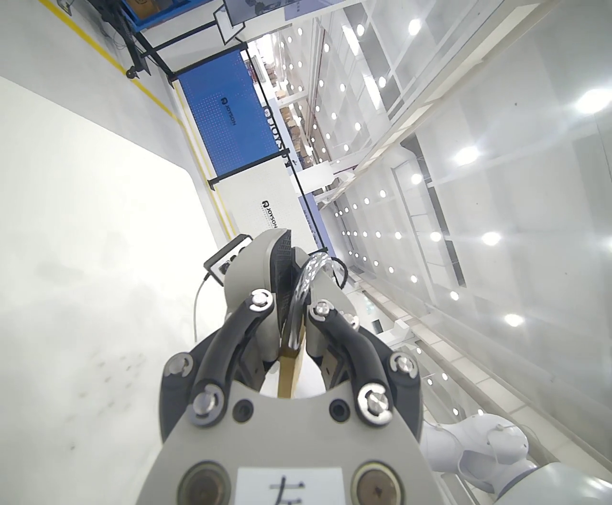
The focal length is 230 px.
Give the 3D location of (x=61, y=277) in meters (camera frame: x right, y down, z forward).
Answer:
(-0.241, 0.025, 0.219)

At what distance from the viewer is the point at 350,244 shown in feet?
27.320

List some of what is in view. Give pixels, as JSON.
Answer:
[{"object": "steel shackle", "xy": [309, 273]}]

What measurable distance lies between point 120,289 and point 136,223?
124mm

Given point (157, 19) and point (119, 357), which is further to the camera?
point (157, 19)

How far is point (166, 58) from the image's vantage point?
8.710 feet

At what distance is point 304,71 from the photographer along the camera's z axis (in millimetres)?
6913

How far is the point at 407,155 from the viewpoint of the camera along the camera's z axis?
610.6 cm

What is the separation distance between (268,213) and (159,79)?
2033 millimetres

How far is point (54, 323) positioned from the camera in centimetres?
19.8

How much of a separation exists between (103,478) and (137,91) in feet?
8.942

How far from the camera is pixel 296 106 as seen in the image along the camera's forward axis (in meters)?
7.284

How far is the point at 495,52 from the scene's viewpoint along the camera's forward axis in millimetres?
3935

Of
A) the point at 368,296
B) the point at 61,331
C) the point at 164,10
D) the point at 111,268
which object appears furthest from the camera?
the point at 368,296

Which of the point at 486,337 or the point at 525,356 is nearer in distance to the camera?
the point at 525,356

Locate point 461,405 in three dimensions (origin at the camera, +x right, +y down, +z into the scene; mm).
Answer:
(4180, 3892, 5507)

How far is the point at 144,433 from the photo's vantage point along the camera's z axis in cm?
24.8

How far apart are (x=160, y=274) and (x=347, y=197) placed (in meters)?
8.386
